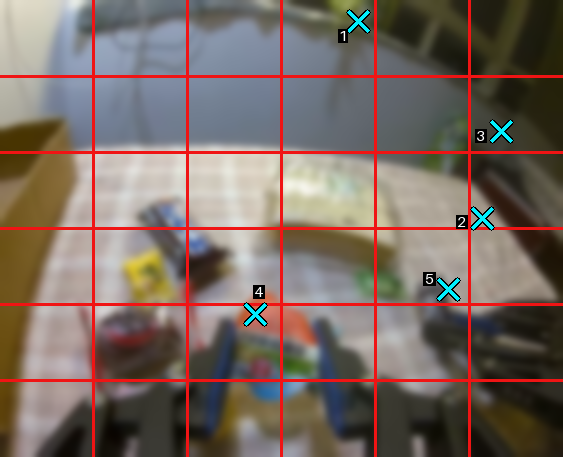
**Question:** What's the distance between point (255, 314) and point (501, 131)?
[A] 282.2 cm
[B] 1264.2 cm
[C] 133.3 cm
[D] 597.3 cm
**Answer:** C

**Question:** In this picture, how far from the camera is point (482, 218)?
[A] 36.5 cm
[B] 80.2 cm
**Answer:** A

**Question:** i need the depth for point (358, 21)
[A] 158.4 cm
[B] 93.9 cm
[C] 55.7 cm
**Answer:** C

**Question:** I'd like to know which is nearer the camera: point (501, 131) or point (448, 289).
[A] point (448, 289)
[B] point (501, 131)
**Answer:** A

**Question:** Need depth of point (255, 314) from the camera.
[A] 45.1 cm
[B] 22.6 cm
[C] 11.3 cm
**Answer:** C

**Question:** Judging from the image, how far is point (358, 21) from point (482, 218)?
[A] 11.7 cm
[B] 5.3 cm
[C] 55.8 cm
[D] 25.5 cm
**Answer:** C

